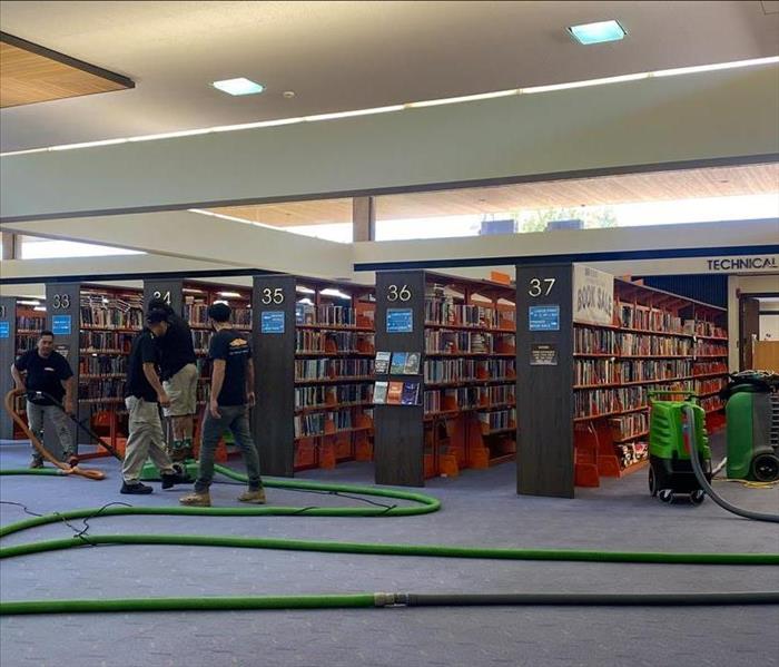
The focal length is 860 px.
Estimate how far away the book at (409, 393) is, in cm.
884.4
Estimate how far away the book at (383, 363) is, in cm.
902.3
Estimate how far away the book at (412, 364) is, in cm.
889.8
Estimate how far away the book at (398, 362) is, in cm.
896.9
